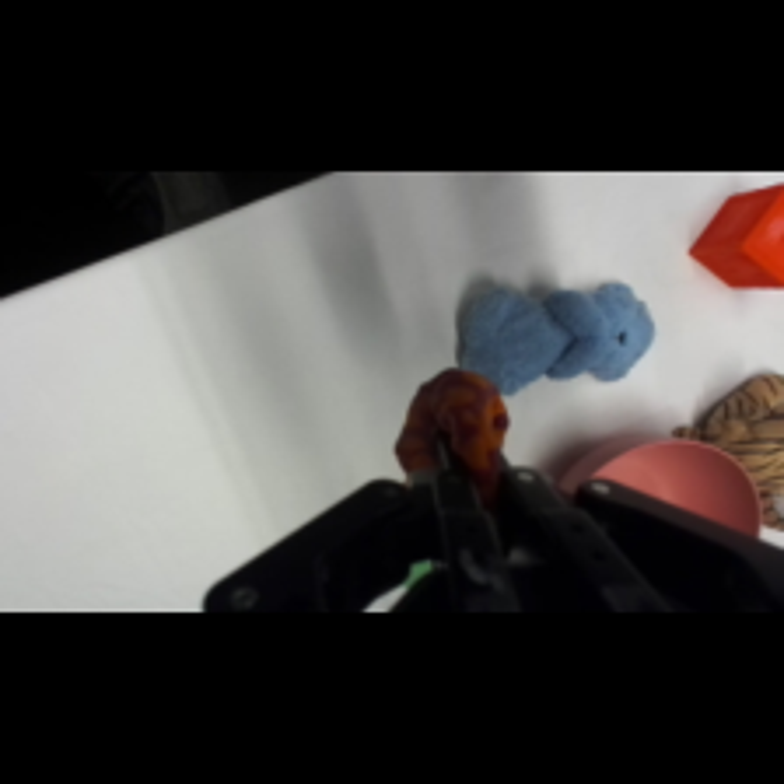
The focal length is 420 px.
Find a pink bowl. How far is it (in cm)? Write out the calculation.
Pixel: (705, 481)
Edges: (589, 457), (756, 497)
Apparent span = √((756 − 589)² + (497 − 457)²) = 172 px
True span ≈ 13.9 cm
Distance from the camera = focal length × true span / apparent span = 420 × 13.9 / 172 = 33.9 cm
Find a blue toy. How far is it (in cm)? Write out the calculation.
Pixel: (509, 337)
Edges: (463, 342), (652, 336)
Apparent span = √((652 − 463)² + (342 − 336)²) = 189 px
True span ≈ 14.5 cm
Distance from the camera = focal length × true span / apparent span = 420 × 14.5 / 189 = 32.2 cm
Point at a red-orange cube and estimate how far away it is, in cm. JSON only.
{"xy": [743, 243], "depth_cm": 31.3}
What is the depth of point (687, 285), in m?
0.367
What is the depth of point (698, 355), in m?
0.381
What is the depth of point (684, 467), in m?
0.375
